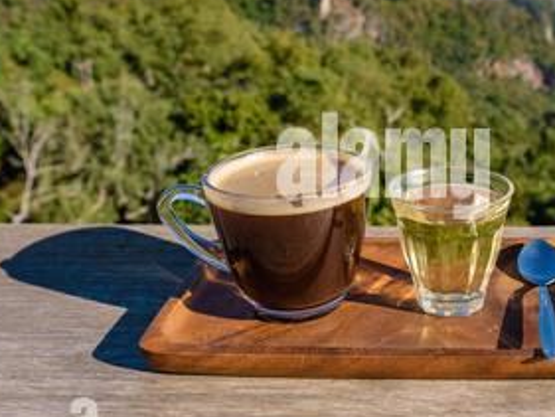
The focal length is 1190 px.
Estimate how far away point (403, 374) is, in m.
0.63
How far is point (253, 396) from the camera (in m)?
0.61
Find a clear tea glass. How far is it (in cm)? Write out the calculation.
Pixel: (451, 234)
Endpoints: (449, 168), (453, 315)
Size in the image = sqrt((453 - 449)^2 + (315 - 168)^2) = 147 px
True size: about 8.5 cm
Depth = focal length * true size / size in the image = 1190 * 8.5 / 147 = 68.8 cm
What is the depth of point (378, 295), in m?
0.71
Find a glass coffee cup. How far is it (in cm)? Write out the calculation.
Pixel: (281, 226)
Endpoints: (158, 204), (362, 238)
Size in the image = sqrt((362 - 158)^2 + (238 - 204)^2) = 207 px
True size: about 11.7 cm
Depth = focal length * true size / size in the image = 1190 * 11.7 / 207 = 67.3 cm
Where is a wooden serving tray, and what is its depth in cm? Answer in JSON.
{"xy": [390, 331], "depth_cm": 66.6}
